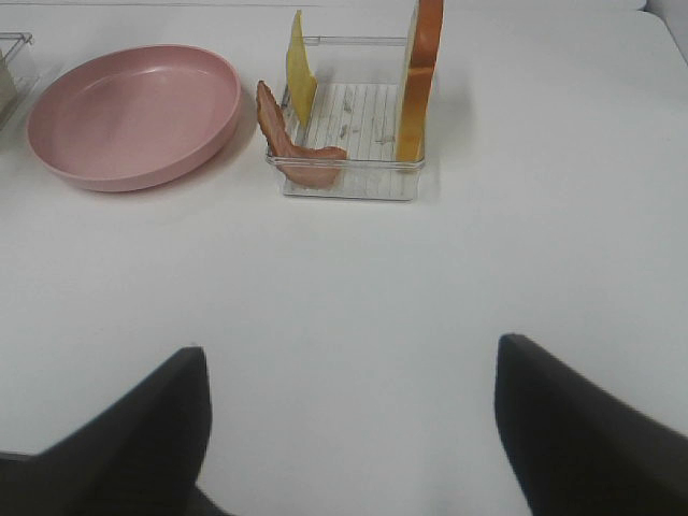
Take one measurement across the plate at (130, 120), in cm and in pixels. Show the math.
Real span: about 19.9 cm
Edge pixels: (30, 145), (240, 92)
Span in pixels = sqrt((240 - 30)^2 + (145 - 92)^2) = 217 px
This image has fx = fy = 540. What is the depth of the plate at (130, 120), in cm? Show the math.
Depth = focal length * real span / span in pixels = 540 * 19.9 / 217 = 49.5 cm
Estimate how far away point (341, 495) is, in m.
0.322
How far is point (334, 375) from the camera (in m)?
0.370
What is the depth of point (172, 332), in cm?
39.8
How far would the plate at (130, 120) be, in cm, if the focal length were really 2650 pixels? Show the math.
Depth = focal length * real span / span in pixels = 2650 * 19.9 / 217 = 243.0 cm
